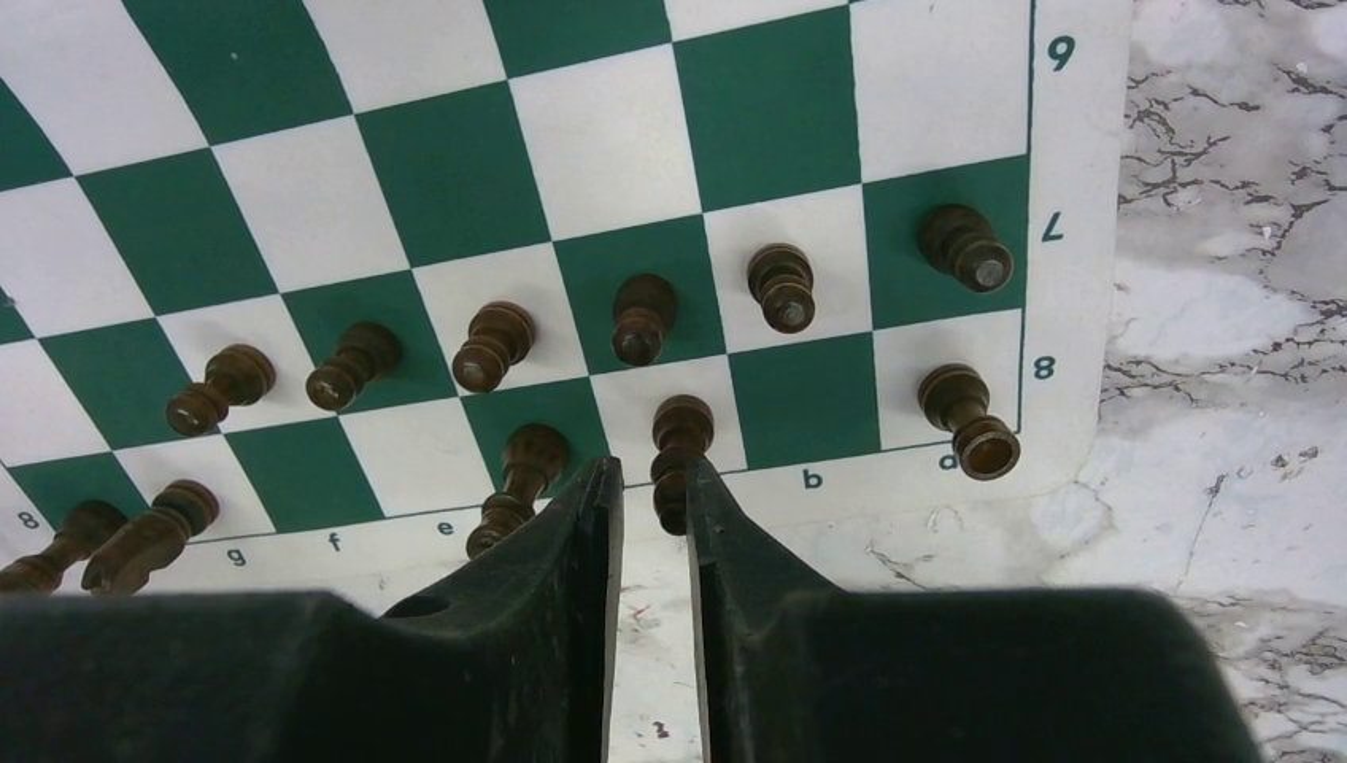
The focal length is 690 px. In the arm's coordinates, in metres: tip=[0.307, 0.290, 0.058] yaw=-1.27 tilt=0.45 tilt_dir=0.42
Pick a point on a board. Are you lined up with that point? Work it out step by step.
Board: pixel (296, 167)
Going straight down, the gripper lands at: (666, 396)
Error right in the picture: about -0.086 m
Error up in the picture: about 0.060 m
Picture right, in the arm's axes = (cos(yaw), sin(yaw)) = (cos(-1.27), sin(-1.27)) = (0.296, -0.955)
Picture up, in the arm's axes = (-sin(yaw), cos(yaw)) = (0.955, 0.296)
Move = error right * picture right + error up * picture up = -0.086 * (0.296, -0.955) + 0.060 * (0.955, 0.296) = (0.032, 0.100) m
New position = tip + move = (0.307, 0.290) + (0.032, 0.100) = (0.339, 0.390) m
Length of the move = sqrt(0.032^2 + 0.100^2) = 0.105 m
Lined up (within 0.02 m)? 0.105 >= 0.02, so no
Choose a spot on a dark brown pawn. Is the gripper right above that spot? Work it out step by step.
Dark brown pawn: pixel (240, 374)
Going straight down, the gripper lands at: (666, 396)
Error right in the picture: about -0.110 m
Error up in the picture: about 0.009 m
Picture right, in the arm's axes = (cos(yaw), sin(yaw)) = (cos(-1.27), sin(-1.27)) = (0.296, -0.955)
Picture up, in the arm's axes = (-sin(yaw), cos(yaw)) = (0.955, 0.296)
Move = error right * picture right + error up * picture up = -0.110 * (0.296, -0.955) + 0.009 * (0.955, 0.296) = (-0.024, 0.108) m
New position = tip + move = (0.307, 0.290) + (-0.024, 0.108) = (0.283, 0.398) m
Length of the move = sqrt((-0.024)^2 + 0.108^2) = 0.111 m
Lined up (within 0.02 m)? 0.111 >= 0.02, so no
